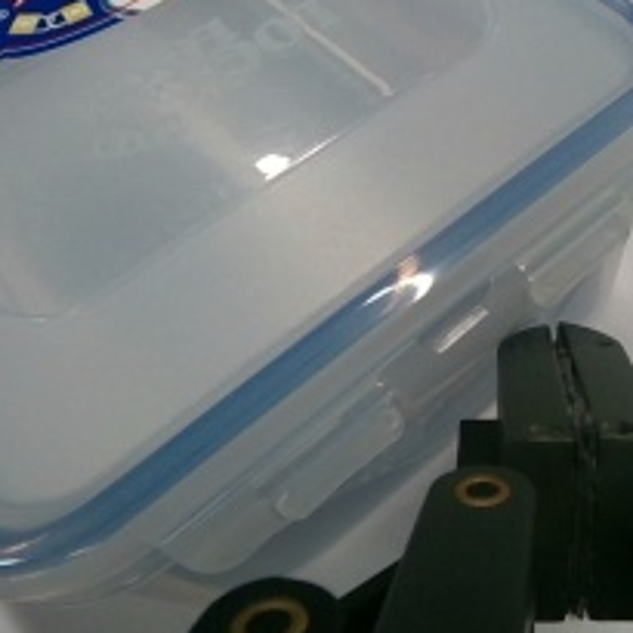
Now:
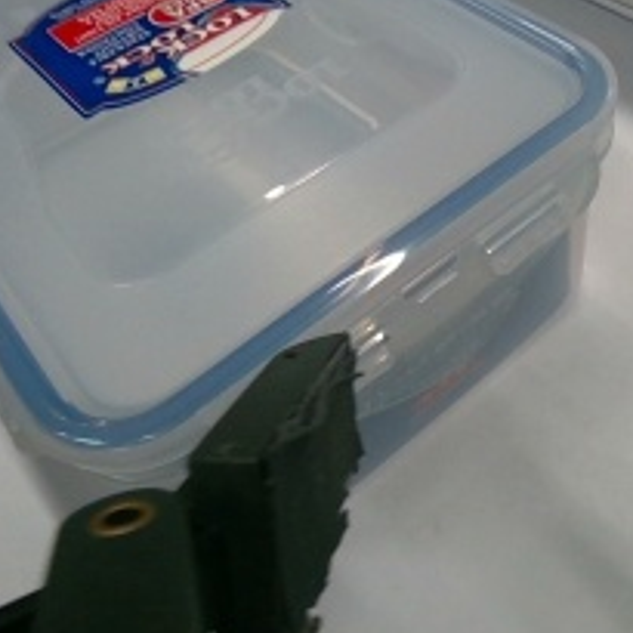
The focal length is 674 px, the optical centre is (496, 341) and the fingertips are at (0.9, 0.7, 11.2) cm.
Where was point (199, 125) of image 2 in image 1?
[139, 84]
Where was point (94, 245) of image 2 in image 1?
out of view
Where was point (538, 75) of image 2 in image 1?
[594, 34]
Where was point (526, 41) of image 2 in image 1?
out of view
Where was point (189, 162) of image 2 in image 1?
[127, 137]
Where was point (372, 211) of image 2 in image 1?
[384, 213]
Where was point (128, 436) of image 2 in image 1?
[50, 550]
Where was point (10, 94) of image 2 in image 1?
out of view
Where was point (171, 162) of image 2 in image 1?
[101, 136]
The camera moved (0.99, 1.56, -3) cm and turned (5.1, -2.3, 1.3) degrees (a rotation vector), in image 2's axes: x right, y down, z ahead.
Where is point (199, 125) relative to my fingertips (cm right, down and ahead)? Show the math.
Same point in image 1: (139, 84)
Lens distortion: small
With the camera's turn undone = (139, 84) rotated by (-5.1, 2.3, -1.3) degrees = (178, 162)
Shift in y = 162 − 125 = 37 px
Pixels from centre = 162 − 341 = -179 px
Depth = (focal length × move down − pixels from centre × move ahead) / shift = (674 × 1.56 − (-179) × (-3)) / 37 = (1051.44 − 537) / 37 = 514.44 / 37 = 13.9 cm
Right of the camera = (x − centre x) × depth / focal length = (199 − 496) × 13.9 / 674 = -6.1 cm
Down from the camera = (y − centre y) × depth / focal length = (125 − 341) × 13.9 / 674 = -4.5 cm
From the fingertips = (right, down, depth) − fingertips = (-6.1, -4.5, 13.9) − (0.9, 0.7, 11.2) = (-7.0, -5.2, 2.7) cm
Between the fingers? no
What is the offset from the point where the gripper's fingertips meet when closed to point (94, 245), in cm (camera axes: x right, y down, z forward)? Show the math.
Same point in image 1: out of view, so can't triangulate
Estimated depth ≈ 12.1 cm
Right of the camera = (x − centre x) × depth / focal length = (94 − 496) × 12.1 / 674 = -7.2 cm
Down from the camera = (y − centre y) × depth / focal length = (245 − 341) × 12.1 / 674 = -1.7 cm
From the fingertips = (right, down, depth) − fingertips = (-7.2, -1.7, 12.1) − (0.9, 0.7, 11.2) = (-8.1, -2.4, 0.9) cm
Between the fingers? no
